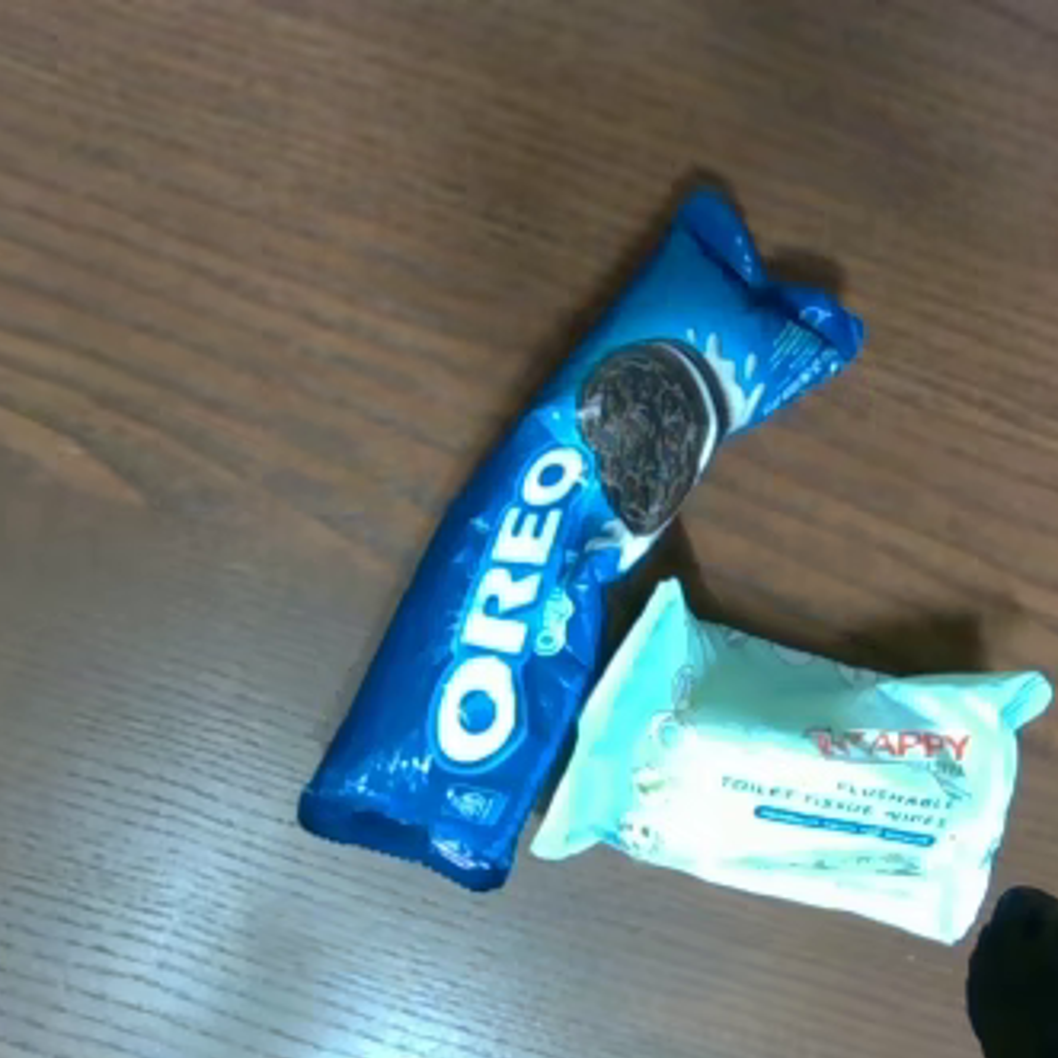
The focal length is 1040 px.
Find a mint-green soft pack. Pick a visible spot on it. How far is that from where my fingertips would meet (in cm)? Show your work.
Where the fingertips would meet: pixel (465, 946), depth ≈ 9.5 cm
Mint-green soft pack: pixel (803, 784), depth ≈ 26.3 cm
Ahead = object depth - fingertip depth = 26.3 - 9.5 = 16.8 cm
Right of the fingertips ≈ 8.4 cm
Down from the fingertips ≈ 1.8 cm
Straight-line distance = √(ahead² + right² + down²) = √(16.8² + 8.4² + 1.8²) = 18.9 cm
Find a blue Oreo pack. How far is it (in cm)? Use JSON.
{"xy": [544, 624], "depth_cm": 26.8}
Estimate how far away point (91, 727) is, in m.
0.296
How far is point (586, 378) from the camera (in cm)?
26.4
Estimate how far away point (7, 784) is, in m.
0.297
